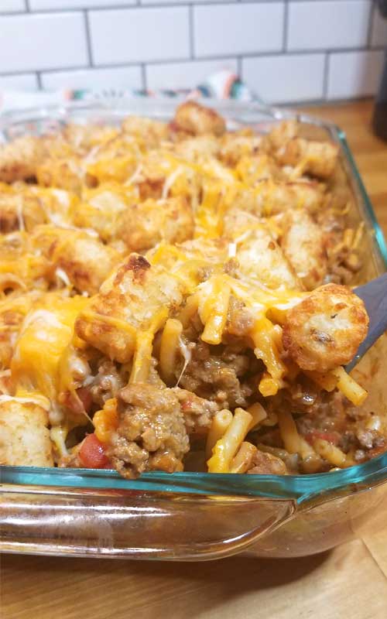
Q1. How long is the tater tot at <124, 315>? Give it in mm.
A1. 30 mm.

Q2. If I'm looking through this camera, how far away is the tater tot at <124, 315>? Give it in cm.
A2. 25.8 cm.

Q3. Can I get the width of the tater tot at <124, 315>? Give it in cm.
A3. 1.8 cm.

